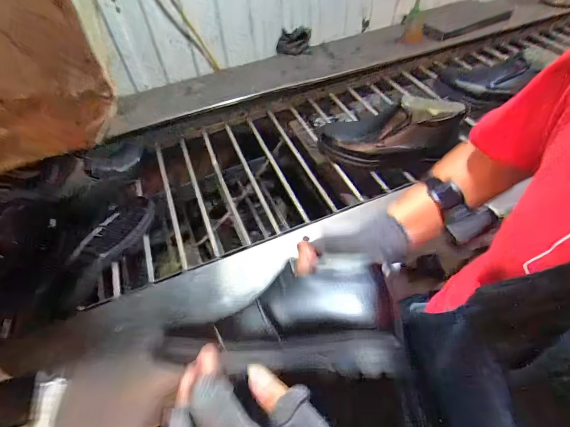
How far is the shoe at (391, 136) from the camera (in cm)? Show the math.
Edge pixels: (316, 130), (460, 129)
Physical size across the view: about 31.2 cm
Apparent size = sqrt((460 - 316)^2 + (130 - 129)^2) = 144 px
Focal length: about 340 px
Distance from the camera = focal length * physical size / apparent size = 340 * 31.2 / 144 = 73.7 cm
